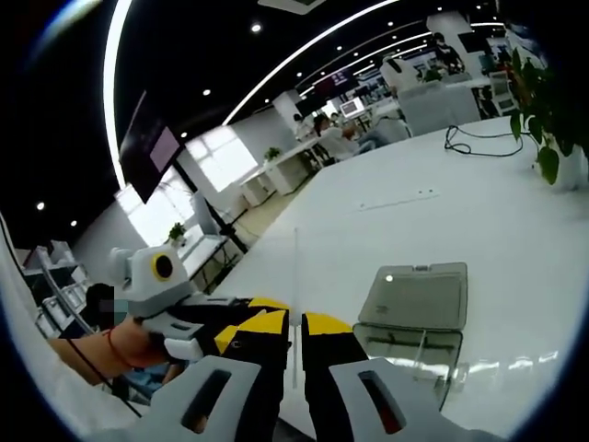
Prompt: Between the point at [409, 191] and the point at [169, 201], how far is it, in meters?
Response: 5.061 m

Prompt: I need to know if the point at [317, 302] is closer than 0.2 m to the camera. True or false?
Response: false

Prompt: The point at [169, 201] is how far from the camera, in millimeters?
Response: 4137 mm

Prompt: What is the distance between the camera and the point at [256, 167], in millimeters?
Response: 5714 mm

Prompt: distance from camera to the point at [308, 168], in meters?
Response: 4.435 m

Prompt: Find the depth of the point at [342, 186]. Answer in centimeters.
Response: 82.7 cm

